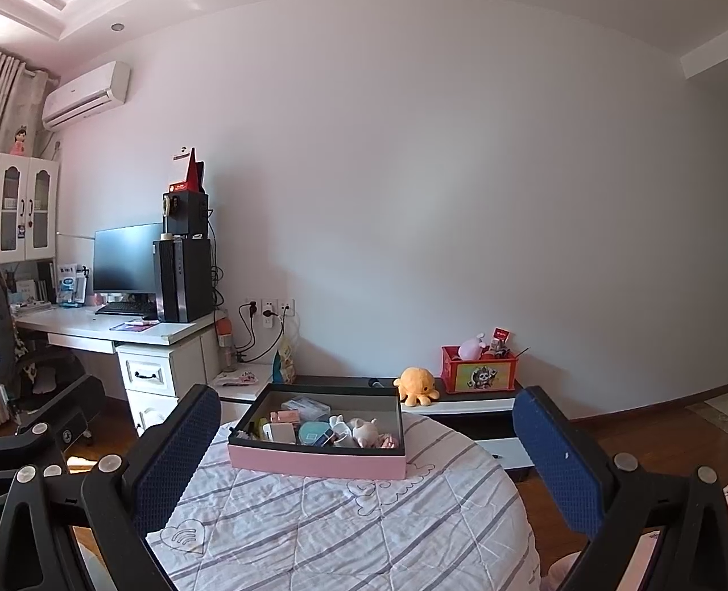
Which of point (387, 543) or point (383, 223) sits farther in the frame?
point (383, 223)

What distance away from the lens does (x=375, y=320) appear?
5.578ft

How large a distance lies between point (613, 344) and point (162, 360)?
90.14 inches

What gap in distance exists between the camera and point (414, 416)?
695 millimetres

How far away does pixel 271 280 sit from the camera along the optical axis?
66.92 inches

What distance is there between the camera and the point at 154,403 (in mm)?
1239

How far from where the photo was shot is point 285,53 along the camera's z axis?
1.557 m

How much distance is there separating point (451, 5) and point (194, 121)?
1628 millimetres

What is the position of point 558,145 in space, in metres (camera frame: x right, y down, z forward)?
(1.047, -0.801, 1.549)

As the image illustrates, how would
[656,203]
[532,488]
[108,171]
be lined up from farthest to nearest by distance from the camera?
[108,171] > [656,203] > [532,488]

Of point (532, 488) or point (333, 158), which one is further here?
point (333, 158)

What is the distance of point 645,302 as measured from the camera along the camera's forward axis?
1612 mm

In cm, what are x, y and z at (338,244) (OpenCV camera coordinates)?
(-12.4, -24.3, 166.6)

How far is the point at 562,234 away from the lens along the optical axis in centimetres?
160.4

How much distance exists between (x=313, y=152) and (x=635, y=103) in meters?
2.043

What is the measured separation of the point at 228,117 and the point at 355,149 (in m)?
0.734

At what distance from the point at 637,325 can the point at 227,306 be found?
235.2 centimetres

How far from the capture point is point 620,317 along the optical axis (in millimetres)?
1635

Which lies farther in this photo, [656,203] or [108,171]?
[108,171]

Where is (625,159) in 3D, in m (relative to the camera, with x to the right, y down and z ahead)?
(1.545, -0.795, 1.522)

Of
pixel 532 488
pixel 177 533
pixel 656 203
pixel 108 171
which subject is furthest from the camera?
pixel 108 171

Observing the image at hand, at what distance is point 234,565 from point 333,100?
1833 mm

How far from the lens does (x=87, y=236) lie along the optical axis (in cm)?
173.4
